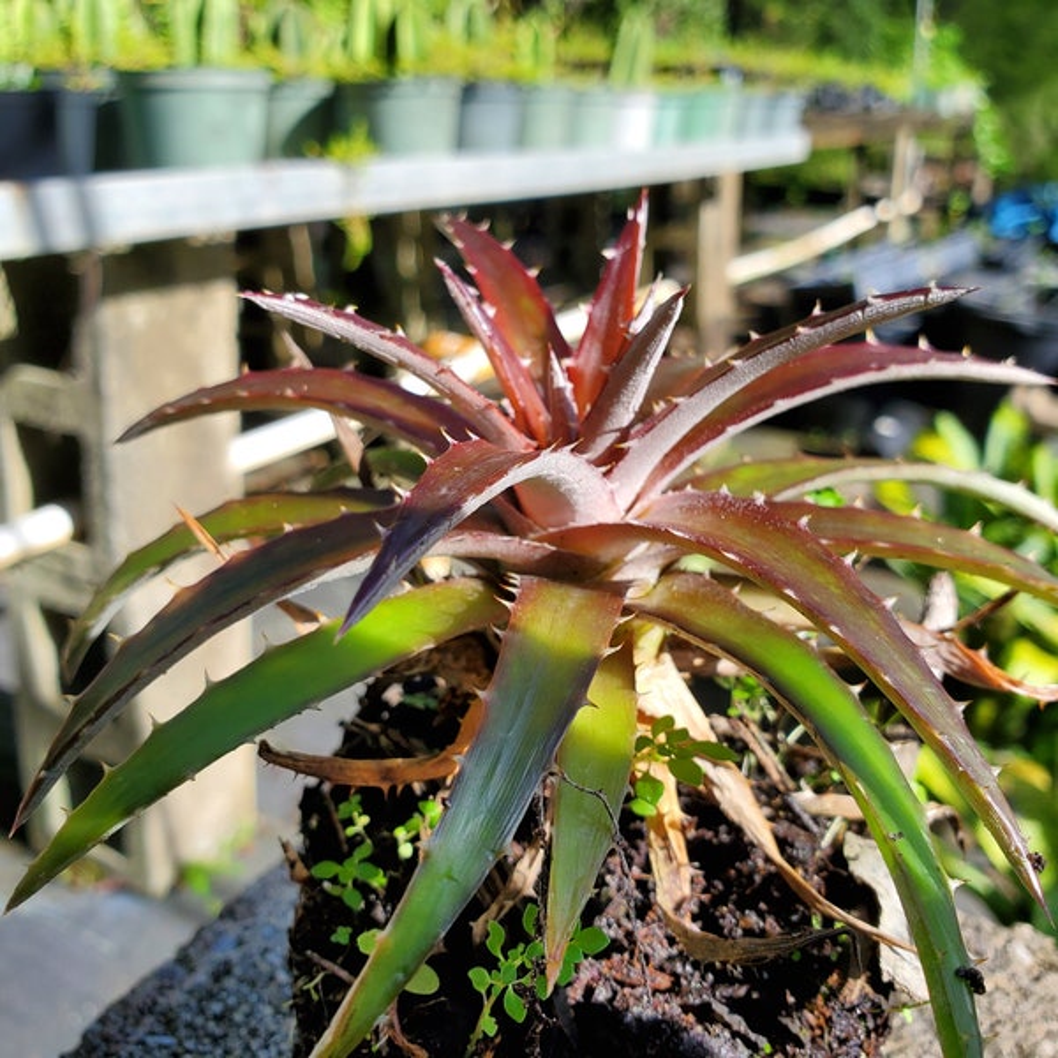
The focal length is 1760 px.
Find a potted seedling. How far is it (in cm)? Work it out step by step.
Position in the image: (542, 81)
Opposite edges: (536, 9), (549, 147)
Span in pixels = √((549 - 536)² + (147 - 9)²) = 139 px
Physical span ≈ 21.2 cm
Depth = focal length × physical span / span in pixels = 1760 × 21.2 / 139 = 268.4 cm
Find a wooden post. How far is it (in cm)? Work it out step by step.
Position in the image: (716, 263)
Opposite edges: (711, 355), (725, 173)
Span in pixels = √((725 - 711)² + (355 - 173)²) = 183 px
Physical span ≈ 37.2 cm
Depth = focal length × physical span / span in pixels = 1760 × 37.2 / 183 = 357.8 cm
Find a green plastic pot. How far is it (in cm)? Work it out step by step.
Position in the image: (193, 117)
Opposite edges: (122, 120), (267, 113)
Span in pixels = √((267 - 122)² + (120 - 113)²) = 145 px
Physical span ≈ 16.3 cm
Depth = focal length × physical span / span in pixels = 1760 × 16.3 / 145 = 197.8 cm
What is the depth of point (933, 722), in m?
0.950
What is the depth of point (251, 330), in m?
3.357
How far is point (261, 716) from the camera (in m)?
0.979
